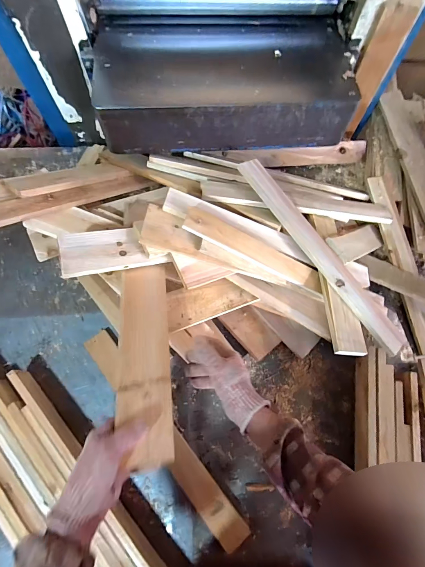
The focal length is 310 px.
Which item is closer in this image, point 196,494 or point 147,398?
point 147,398

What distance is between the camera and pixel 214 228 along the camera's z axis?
1.866ft

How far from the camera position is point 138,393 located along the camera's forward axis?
0.466 metres

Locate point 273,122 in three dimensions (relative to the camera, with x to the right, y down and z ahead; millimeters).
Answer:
(130, -342, 641)

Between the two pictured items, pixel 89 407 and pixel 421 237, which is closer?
pixel 89 407

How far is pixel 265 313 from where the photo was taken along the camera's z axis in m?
0.697

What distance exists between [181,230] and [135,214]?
5.50 inches

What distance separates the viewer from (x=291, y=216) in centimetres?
63.7

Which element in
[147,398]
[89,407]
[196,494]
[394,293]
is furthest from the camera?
[394,293]

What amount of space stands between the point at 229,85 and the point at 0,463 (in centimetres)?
82.4

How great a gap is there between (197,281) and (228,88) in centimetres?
39.2

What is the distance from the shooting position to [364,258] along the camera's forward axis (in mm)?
710

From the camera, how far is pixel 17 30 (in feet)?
1.942

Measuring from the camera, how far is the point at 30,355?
684 millimetres

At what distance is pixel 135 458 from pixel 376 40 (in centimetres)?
89.4

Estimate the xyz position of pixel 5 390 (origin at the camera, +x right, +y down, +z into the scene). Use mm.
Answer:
(-412, 213, 636)

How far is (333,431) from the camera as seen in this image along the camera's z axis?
62.7cm

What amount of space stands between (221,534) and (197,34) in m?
0.990

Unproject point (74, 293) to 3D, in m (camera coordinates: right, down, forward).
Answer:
(-0.322, 0.023, 0.732)

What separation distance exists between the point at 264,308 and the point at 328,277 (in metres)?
0.158

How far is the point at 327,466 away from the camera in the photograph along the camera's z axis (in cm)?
38.3

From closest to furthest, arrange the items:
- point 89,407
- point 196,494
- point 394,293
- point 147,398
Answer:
1. point 147,398
2. point 196,494
3. point 89,407
4. point 394,293

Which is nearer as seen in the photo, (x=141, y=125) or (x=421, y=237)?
(x=141, y=125)
